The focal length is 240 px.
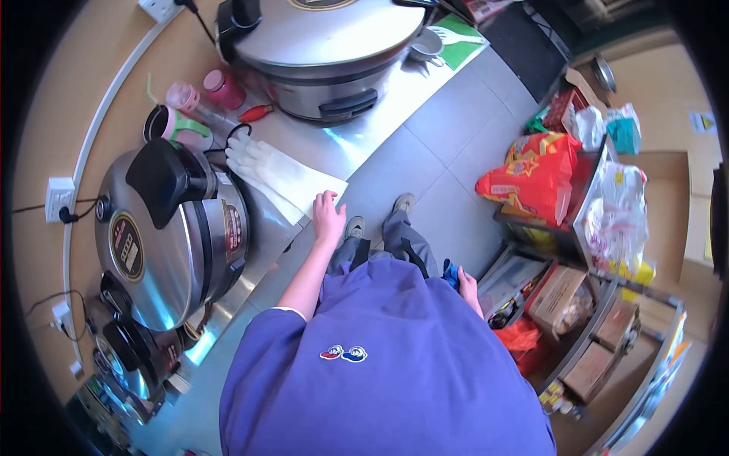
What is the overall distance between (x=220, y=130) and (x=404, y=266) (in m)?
0.663

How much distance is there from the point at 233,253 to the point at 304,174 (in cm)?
28.5

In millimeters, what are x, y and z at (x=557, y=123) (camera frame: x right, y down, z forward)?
(1282, -674, 1118)

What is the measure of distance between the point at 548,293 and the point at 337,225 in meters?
1.109

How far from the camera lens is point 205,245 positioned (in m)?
0.353

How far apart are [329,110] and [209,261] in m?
0.415

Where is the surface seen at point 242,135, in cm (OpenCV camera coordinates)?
(-37.7, -25.3, 57.6)

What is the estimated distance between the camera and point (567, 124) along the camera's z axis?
1.143m

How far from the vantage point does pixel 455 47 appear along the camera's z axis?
24.22 inches

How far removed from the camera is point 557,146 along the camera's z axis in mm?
1039

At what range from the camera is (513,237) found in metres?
1.487

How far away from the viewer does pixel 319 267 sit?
19.01 inches

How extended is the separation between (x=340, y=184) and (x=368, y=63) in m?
0.347

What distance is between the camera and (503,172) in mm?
1245

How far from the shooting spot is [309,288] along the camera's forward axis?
1.442 ft

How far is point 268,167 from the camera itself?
0.594 meters

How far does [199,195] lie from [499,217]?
1714 millimetres

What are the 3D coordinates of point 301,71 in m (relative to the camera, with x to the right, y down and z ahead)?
(-0.121, -0.261, 0.334)
